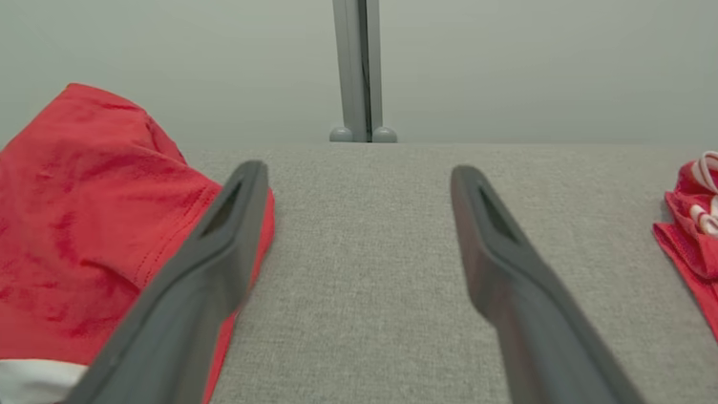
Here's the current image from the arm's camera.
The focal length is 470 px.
<question>Looking from the camera, how much further away is the spot at (374, 60) than the spot at (67, 183)? In millimeters, please.</question>
<answer>around 446 mm</answer>
<question>Distance of the garment located at (71, 244) from the lens? In millimeters, please.</question>
<answer>around 223 mm</answer>
<question>I'm trying to tell which is farther from the camera, the spot at (647, 10) or the spot at (387, 389).</question>
<answer>the spot at (647, 10)</answer>
<question>Where along the depth axis is the spot at (383, 215), counting from the camera? In millimeters, please.</question>
<answer>around 331 mm</answer>
<question>Which has more distance from the camera: the spot at (308, 66) or the spot at (25, 304)?</question>
<answer>the spot at (308, 66)</answer>
